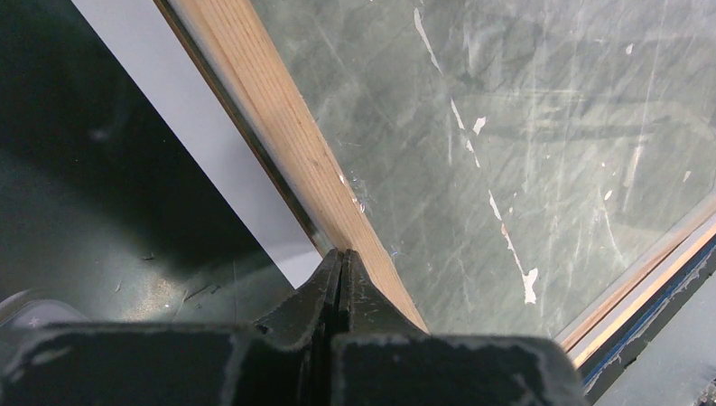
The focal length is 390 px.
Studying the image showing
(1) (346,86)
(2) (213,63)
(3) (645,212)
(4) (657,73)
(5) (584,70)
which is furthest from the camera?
(3) (645,212)

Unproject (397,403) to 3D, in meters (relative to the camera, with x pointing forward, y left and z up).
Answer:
(0.030, -0.003, -0.015)

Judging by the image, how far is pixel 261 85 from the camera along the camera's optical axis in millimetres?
116

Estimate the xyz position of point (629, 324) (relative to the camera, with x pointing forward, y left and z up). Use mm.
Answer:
(363, -259, -115)

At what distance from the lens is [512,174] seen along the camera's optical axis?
0.21 m

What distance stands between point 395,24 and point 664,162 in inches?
10.10

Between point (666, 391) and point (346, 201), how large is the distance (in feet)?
2.10

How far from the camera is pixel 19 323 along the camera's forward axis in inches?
4.75

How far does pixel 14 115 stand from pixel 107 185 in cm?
2.8

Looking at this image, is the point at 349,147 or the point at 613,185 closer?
the point at 349,147

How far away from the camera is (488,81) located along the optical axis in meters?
0.18

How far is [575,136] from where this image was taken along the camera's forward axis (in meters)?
0.22

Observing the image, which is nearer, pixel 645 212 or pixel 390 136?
pixel 390 136

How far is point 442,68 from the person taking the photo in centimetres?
16.4

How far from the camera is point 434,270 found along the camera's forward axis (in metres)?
0.21

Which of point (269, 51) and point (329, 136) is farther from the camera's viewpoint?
point (329, 136)

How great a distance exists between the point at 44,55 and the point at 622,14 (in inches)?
9.89

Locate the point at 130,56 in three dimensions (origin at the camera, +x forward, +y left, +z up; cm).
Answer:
(10.8, 6.3, 4.0)

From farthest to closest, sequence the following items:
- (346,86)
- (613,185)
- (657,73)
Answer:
1. (613,185)
2. (657,73)
3. (346,86)

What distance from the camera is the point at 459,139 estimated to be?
182 millimetres

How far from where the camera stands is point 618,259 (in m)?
0.31

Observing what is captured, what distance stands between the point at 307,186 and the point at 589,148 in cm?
18.8

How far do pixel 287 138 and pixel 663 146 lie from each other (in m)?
0.28
